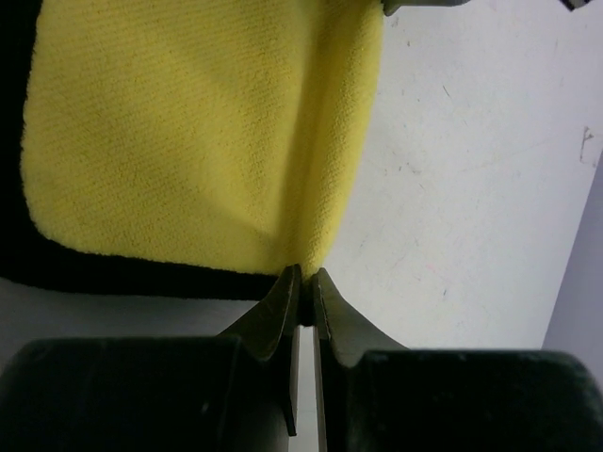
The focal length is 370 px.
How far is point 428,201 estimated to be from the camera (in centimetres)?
24.2

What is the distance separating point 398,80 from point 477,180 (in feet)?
0.405

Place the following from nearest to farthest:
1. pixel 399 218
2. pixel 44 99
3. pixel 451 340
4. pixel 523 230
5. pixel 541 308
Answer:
pixel 44 99 < pixel 399 218 < pixel 451 340 < pixel 523 230 < pixel 541 308

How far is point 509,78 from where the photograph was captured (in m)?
0.295

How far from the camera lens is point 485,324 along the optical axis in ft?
1.132

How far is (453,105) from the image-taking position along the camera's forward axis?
0.803 feet

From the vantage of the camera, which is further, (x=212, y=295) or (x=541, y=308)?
(x=541, y=308)

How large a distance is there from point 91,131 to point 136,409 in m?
0.102

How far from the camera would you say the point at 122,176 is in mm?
114

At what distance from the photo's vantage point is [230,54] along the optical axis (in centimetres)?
13.0

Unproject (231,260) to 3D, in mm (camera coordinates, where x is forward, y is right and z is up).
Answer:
(142, -30, -11)

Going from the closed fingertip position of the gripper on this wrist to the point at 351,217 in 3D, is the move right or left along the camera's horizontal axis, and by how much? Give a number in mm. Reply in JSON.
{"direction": "right", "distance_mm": 24}

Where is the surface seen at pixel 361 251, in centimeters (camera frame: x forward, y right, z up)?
(20.5, 2.9, -1.1)

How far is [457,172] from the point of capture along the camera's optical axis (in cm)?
26.2

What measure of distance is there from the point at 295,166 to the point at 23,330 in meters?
0.106

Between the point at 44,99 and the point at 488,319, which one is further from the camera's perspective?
the point at 488,319

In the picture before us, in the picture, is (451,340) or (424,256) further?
(451,340)

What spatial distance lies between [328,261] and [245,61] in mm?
100

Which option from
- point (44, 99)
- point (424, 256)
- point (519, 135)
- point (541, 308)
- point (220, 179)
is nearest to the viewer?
point (44, 99)

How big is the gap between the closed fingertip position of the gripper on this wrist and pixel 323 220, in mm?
24

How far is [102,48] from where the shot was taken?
0.345 ft

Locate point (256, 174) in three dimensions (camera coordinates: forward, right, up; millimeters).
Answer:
(144, -20, 22)

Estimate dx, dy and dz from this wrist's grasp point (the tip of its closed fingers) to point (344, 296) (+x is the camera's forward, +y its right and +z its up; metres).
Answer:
(0.052, 0.021, -0.017)

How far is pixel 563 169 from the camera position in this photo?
16.91 inches

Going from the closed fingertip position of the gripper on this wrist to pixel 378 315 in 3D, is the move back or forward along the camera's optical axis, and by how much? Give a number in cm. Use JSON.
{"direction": "forward", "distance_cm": 7.6}

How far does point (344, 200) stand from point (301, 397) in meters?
0.107

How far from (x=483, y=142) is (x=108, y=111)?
26.1 cm
